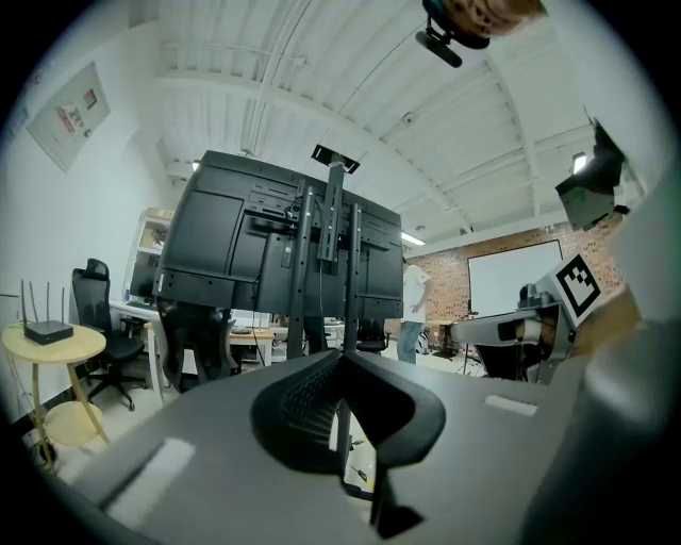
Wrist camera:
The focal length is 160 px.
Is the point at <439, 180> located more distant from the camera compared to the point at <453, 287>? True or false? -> false
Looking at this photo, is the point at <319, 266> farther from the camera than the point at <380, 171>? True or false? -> false
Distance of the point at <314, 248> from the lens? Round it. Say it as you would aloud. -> sixty-five centimetres
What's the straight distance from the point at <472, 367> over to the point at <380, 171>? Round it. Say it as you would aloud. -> three hundred forty centimetres
